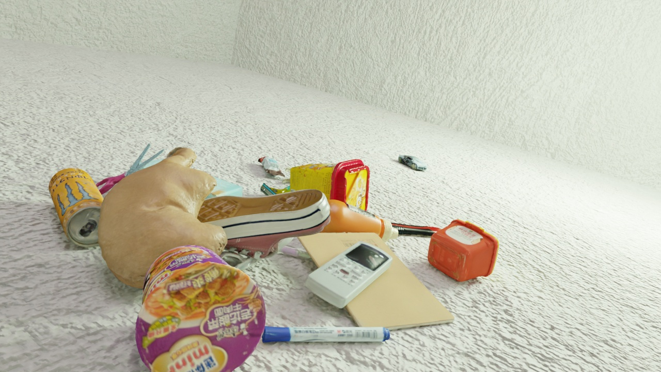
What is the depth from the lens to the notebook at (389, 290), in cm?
65.6
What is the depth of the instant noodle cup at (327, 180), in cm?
87.7
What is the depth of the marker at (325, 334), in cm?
51.4
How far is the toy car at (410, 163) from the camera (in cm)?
146.1
